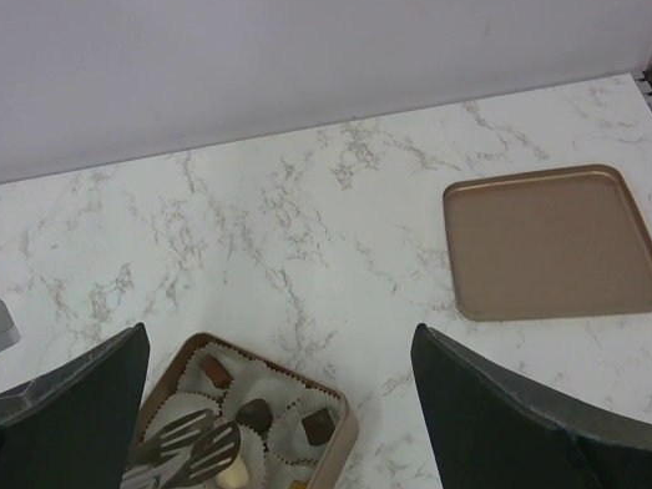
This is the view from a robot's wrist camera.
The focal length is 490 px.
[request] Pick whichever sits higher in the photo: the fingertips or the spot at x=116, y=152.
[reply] the spot at x=116, y=152
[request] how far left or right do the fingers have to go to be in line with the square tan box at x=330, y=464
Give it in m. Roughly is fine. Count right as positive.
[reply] +0.04
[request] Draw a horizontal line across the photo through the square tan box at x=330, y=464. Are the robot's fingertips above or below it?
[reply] above
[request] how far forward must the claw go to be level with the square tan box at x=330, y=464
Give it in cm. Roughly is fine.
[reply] 6
